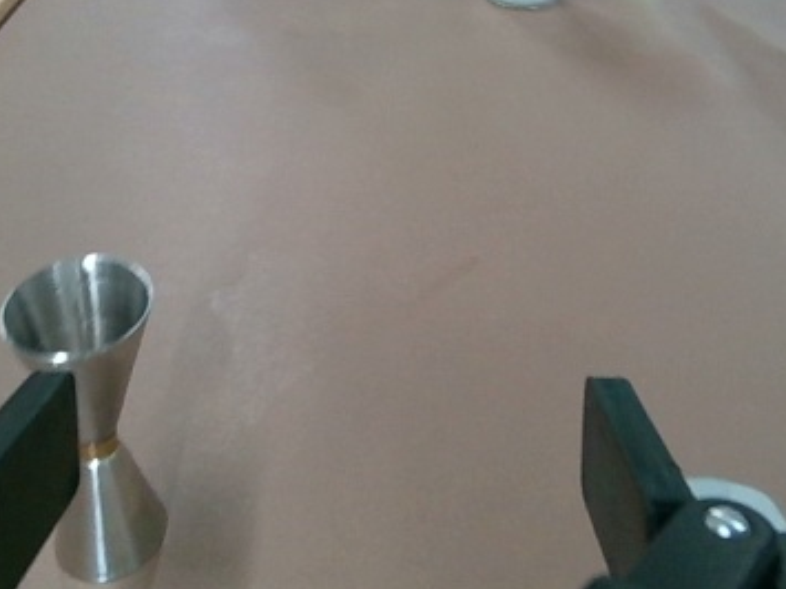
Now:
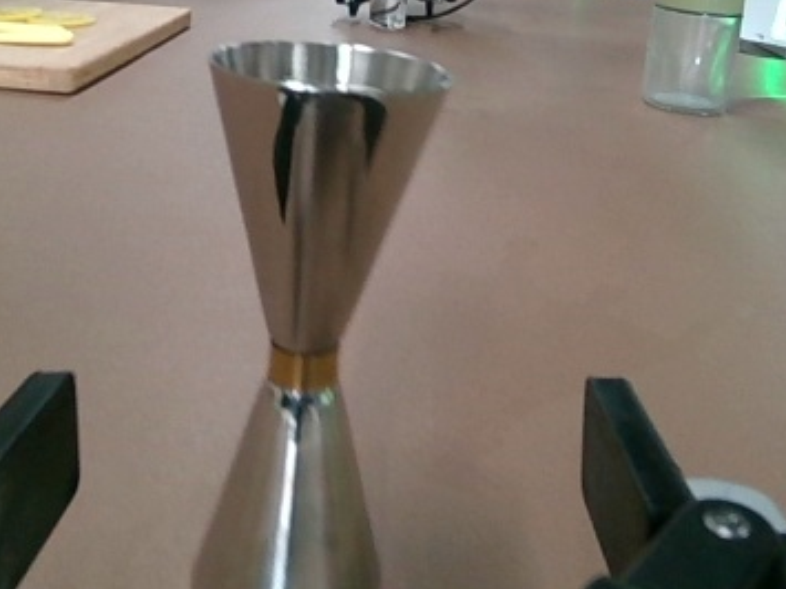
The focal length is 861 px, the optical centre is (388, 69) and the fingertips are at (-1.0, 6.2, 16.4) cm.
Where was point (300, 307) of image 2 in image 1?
[88, 421]
